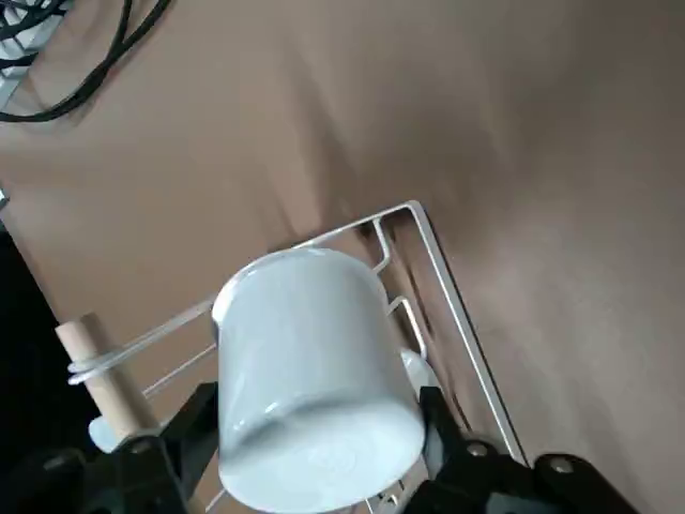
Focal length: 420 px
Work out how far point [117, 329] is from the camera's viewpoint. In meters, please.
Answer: 0.449 m
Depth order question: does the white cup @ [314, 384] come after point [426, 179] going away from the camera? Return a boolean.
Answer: False
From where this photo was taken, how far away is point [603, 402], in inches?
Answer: 9.2 in
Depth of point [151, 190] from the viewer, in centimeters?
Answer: 35.5 cm
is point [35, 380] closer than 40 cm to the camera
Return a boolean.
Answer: False
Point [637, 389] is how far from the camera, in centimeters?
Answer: 22.4 cm
